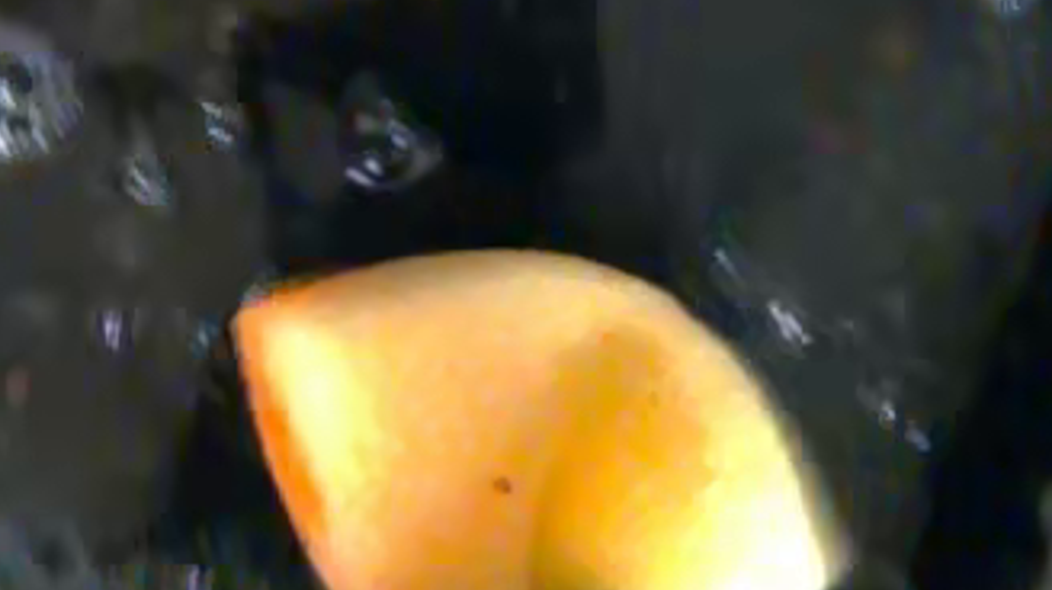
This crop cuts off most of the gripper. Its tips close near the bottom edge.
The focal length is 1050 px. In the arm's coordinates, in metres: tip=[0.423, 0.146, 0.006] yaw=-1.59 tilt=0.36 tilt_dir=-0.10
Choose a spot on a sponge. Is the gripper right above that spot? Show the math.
Sponge: at (527, 456)
Going straight down, the gripper lands at: (487, 588)
Offset right in the picture ≈ 0.003 m
Offset up in the picture ≈ 0.016 m
Picture right, in the arm's axes = (cos(yaw), sin(yaw)) = (cos(-1.59), sin(-1.59)) = (-0.019, -1.000)
Picture up, in the arm's axes = (-sin(yaw), cos(yaw)) = (1.000, -0.019)
Move = offset right × picture right + offset up × picture up = 0.003 × (-0.019, -1.000) + 0.016 × (1.000, -0.019) = (0.016, -0.003) m
Target = tip + move = (0.423, 0.146) + (0.016, -0.003) = (0.439, 0.143) m
Distance to move = √(0.016² + (-0.003)²) = 0.016 m
Lined up (within 0.02 m)? 0.016 < 0.02, so yes
